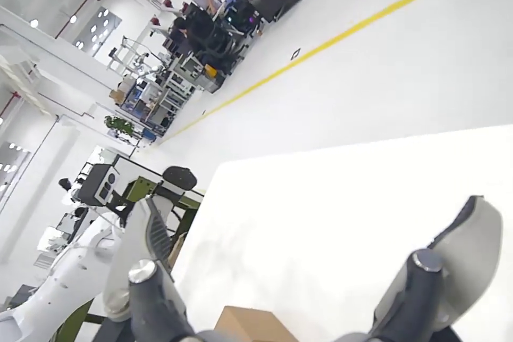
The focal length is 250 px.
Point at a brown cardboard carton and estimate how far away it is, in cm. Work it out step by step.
Position in the image: (258, 328)
Endpoints: (218, 320), (293, 335)
Size in the image = sqrt((293 - 218)^2 + (335 - 320)^2) = 76 px
Real size: about 10.4 cm
Depth = focal length * real size / size in the image = 250 * 10.4 / 76 = 34.2 cm
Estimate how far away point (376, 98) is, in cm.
139.7
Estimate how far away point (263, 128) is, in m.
2.321
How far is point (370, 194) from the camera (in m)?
0.349
